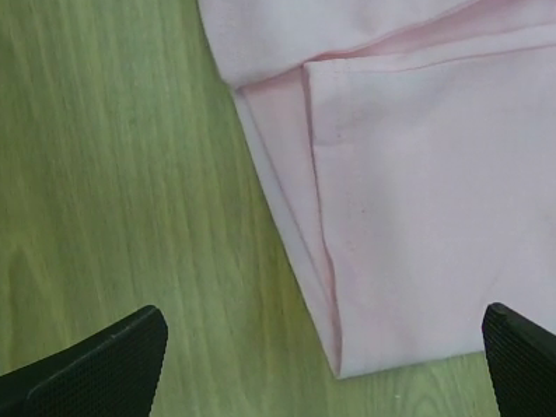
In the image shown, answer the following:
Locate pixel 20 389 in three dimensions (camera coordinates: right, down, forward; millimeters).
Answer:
(-42, 30, 94)

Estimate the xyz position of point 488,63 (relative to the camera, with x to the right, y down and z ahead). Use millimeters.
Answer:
(92, -64, 235)

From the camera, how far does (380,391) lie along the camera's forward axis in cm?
24.2

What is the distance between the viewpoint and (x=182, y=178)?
0.251 metres

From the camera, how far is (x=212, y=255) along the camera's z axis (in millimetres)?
249

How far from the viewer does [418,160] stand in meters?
0.239

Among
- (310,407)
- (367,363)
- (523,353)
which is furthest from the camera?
(310,407)

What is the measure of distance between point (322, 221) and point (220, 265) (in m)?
0.050

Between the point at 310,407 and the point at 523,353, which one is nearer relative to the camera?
the point at 523,353

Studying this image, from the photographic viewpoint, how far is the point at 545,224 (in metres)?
0.234

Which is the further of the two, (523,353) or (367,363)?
(367,363)

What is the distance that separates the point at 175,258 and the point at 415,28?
0.144m

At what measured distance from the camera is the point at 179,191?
251 mm

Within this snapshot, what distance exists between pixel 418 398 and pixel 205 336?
0.330 feet

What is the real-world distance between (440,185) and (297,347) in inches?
3.81

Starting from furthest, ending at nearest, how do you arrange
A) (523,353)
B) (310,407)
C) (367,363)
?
1. (310,407)
2. (367,363)
3. (523,353)

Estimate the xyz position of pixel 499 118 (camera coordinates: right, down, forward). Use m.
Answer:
(0.098, -0.040, 0.236)

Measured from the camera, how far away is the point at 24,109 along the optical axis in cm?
25.7

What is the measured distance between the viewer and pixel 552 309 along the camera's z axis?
23.4 centimetres

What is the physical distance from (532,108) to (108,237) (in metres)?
0.196

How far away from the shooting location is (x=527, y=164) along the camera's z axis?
235 mm

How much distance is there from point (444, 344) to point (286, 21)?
15.3 centimetres

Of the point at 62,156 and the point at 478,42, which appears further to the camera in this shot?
the point at 62,156
